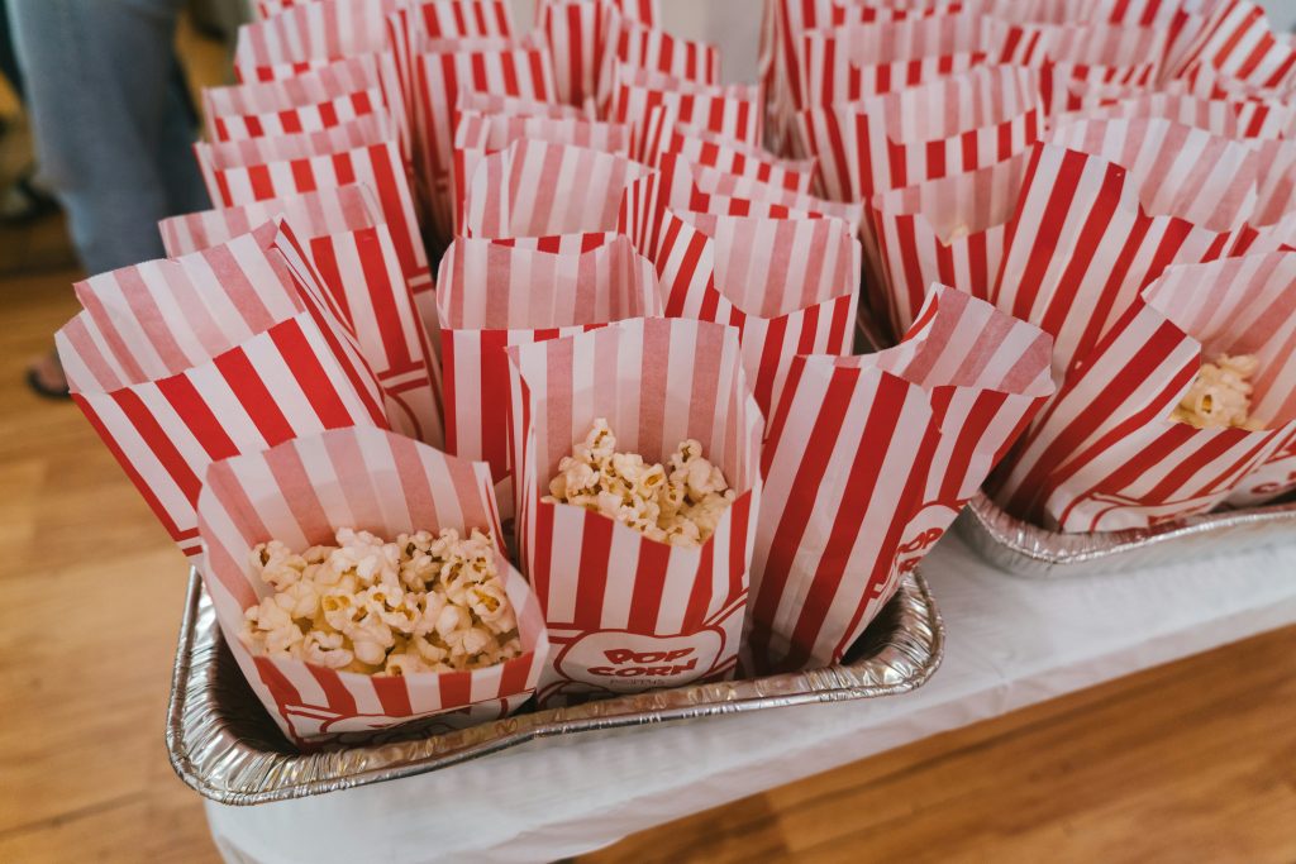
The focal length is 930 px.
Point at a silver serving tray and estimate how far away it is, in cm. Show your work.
Location: (282, 773)
Endpoints: (166, 741), (937, 663)
Span in pixels = √((937 - 166)² + (741 - 663)²) = 775 px
Actual span ≈ 32.0 cm
Distance from the camera = focal length × actual span / span in pixels = 930 × 32.0 / 775 = 38.4 cm
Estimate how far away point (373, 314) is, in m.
0.459
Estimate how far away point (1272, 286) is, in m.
0.443
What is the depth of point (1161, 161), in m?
0.526
